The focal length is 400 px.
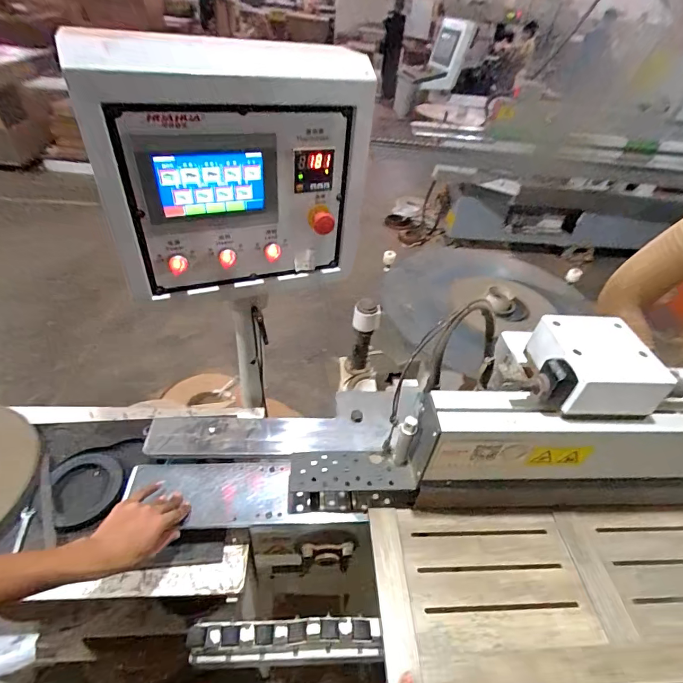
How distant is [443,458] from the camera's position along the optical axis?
0.654 metres

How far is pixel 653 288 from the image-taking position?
89.3cm

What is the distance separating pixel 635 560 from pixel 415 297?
0.965m

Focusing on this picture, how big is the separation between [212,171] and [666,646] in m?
1.005

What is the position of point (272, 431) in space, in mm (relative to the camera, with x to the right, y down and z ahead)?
(-145, 188, 835)

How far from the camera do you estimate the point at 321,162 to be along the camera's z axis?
2.083 ft

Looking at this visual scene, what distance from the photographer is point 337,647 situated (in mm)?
617

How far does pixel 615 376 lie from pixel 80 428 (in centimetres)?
105.7

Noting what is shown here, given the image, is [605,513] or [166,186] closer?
[166,186]

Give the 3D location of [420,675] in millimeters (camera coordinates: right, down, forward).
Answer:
(113, 478, 570)

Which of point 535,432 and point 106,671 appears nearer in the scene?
point 535,432

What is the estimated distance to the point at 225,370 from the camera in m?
2.335

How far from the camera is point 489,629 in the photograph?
2.030 ft

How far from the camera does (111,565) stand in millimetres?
568

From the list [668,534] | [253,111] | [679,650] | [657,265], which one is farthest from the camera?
[657,265]

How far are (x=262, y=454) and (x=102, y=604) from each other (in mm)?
430

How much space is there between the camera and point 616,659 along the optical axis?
0.600 meters

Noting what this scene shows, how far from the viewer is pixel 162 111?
20.39 inches

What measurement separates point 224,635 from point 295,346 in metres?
1.840

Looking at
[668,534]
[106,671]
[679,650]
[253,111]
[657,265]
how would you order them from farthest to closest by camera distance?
[106,671] > [657,265] > [668,534] > [679,650] > [253,111]

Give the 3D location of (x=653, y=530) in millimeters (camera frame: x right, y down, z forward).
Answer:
(603, 364, 771)

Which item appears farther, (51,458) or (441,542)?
(51,458)

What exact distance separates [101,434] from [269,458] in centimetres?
39.8
